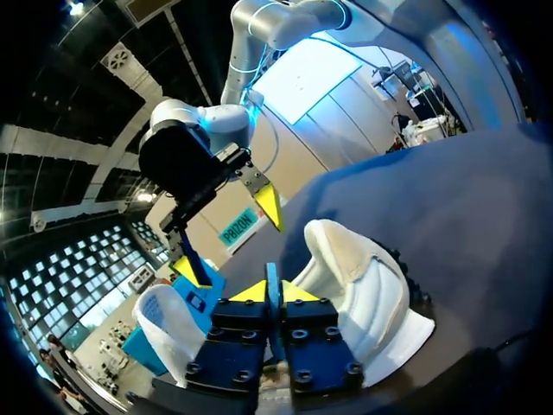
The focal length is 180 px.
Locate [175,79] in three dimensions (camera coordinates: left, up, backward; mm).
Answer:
(3238, 4339, -4126)

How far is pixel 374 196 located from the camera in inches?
12.55

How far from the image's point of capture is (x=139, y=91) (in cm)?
336.5

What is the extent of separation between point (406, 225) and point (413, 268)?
74mm

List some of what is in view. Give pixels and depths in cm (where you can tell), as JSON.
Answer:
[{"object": "shoe", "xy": [372, 293], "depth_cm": 7.4}, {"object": "insole", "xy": [272, 278]}]

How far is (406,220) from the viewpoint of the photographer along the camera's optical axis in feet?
0.66

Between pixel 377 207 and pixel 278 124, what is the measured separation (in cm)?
202.3

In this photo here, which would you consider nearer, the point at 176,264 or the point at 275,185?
the point at 176,264

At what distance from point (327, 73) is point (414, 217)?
189.0 centimetres

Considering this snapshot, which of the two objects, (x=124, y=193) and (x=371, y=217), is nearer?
(x=371, y=217)

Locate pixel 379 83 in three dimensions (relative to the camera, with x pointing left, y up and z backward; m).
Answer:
(-1.573, 1.929, -1.896)

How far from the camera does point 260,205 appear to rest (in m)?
0.16

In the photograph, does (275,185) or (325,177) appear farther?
(275,185)

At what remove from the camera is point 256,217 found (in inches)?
68.92

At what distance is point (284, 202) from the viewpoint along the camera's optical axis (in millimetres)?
1747

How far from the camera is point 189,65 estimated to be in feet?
12.89

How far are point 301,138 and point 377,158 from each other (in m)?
1.79

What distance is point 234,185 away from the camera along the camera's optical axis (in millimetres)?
2239
